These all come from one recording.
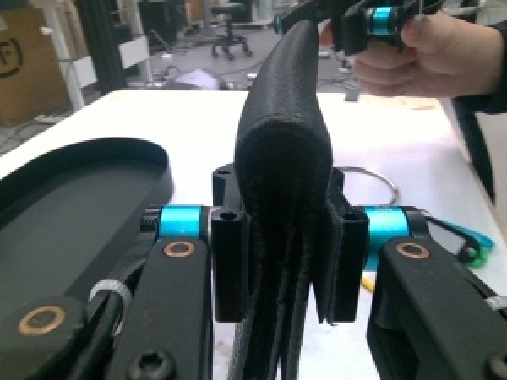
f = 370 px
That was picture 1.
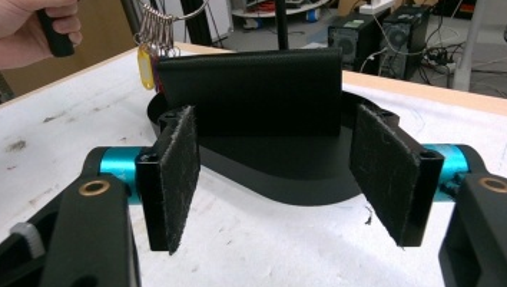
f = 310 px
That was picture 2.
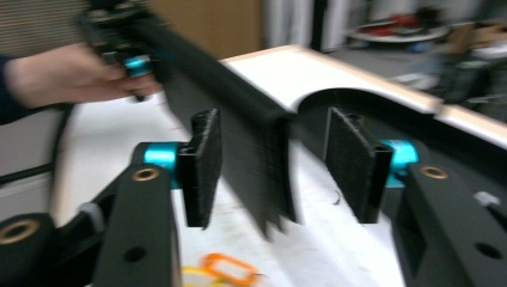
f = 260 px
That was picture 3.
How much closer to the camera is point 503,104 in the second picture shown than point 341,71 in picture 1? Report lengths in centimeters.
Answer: 254.8
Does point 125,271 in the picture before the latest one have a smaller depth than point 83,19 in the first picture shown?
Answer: yes
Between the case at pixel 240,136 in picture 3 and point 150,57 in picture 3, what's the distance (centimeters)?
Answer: 12.5
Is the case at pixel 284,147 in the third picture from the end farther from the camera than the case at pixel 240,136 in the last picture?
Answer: no
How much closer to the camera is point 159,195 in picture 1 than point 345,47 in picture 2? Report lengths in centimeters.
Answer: 126.9
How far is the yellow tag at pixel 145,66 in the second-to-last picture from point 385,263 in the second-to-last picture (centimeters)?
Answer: 32.1
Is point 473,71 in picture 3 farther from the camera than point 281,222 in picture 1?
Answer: yes
